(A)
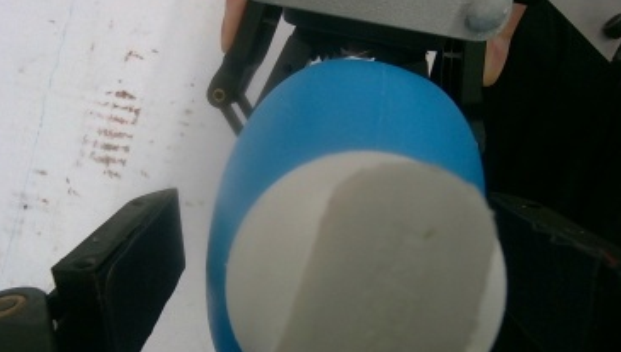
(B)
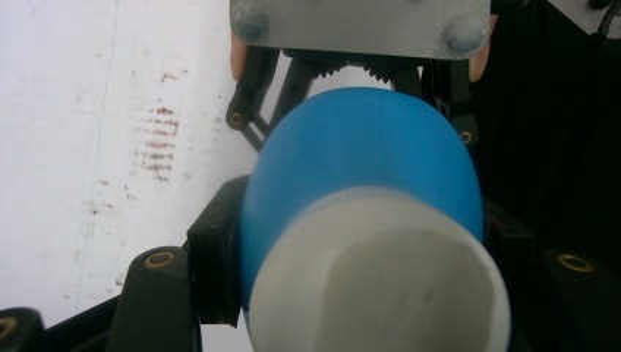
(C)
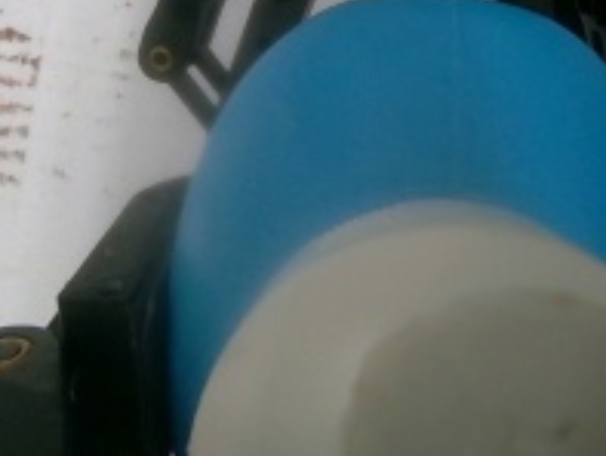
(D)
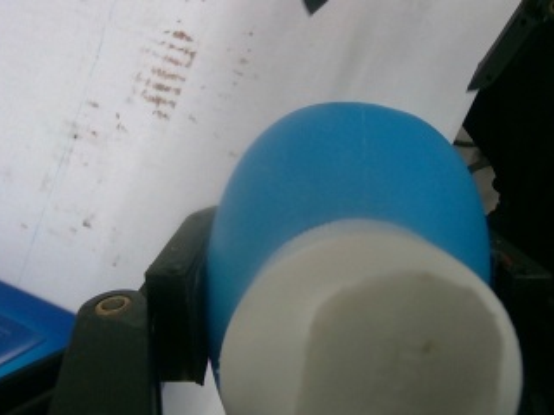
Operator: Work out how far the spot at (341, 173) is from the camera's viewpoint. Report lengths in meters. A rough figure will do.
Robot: 0.07
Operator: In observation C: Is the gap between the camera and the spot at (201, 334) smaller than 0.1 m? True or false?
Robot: True.
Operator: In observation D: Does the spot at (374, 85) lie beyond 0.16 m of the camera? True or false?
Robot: True.
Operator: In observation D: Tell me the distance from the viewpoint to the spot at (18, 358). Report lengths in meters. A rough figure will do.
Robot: 0.27
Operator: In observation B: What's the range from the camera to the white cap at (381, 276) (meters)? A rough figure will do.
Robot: 0.05
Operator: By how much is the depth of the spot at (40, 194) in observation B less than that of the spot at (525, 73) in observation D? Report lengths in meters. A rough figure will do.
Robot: 0.05
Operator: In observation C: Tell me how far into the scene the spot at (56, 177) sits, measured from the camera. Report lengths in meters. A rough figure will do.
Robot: 0.31
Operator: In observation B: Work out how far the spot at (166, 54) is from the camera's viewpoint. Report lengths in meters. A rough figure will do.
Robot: 0.31
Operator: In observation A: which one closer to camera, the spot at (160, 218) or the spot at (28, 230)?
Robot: spot at (160, 218)
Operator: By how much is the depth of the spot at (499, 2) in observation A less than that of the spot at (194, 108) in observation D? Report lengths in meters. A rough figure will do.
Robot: 0.20
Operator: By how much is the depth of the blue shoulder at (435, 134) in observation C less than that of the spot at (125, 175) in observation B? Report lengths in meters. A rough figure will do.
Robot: 0.25
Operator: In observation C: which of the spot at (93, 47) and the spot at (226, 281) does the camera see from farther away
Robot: spot at (93, 47)
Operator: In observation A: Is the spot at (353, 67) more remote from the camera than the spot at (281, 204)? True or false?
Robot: True.
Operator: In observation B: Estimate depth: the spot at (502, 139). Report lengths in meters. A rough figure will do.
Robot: 0.36
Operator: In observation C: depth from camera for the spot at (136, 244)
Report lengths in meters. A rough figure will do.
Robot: 0.09
